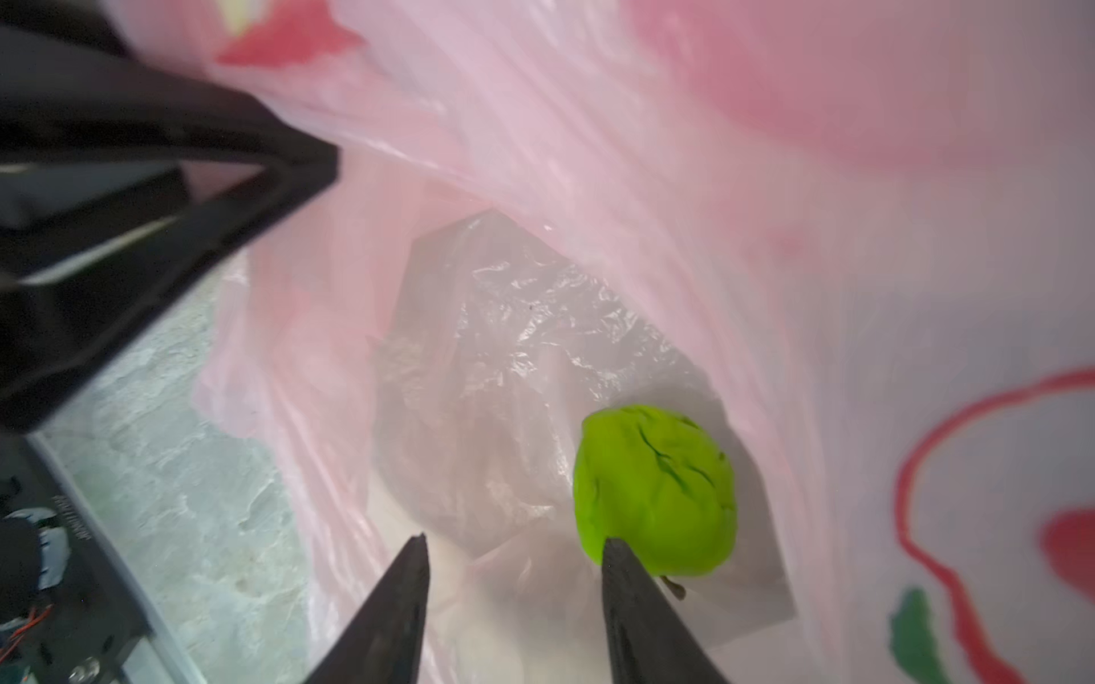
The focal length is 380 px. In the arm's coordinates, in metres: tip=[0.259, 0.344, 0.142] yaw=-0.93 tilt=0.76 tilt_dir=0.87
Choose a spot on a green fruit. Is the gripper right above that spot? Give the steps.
Green fruit: at (652, 468)
Going straight down, the gripper lands at: (574, 503)
Error right in the image: about 0.038 m
Error up in the image: about 0.019 m
Image right, in the arm's axes = (cos(yaw), sin(yaw)) = (cos(-0.93), sin(-0.93)) = (0.598, -0.802)
Image up, in the arm's axes = (-sin(yaw), cos(yaw)) = (0.802, 0.598)
Move = error right * image right + error up * image up = 0.038 * (0.598, -0.802) + 0.019 * (0.802, 0.598) = (0.038, -0.019) m
Goal = tip + move = (0.259, 0.344) + (0.038, -0.019) = (0.297, 0.325) m
Distance to move = sqrt(0.038^2 + (-0.019)^2) = 0.042 m
Lined up (within 0.02 m)? 0.042 >= 0.02, so no
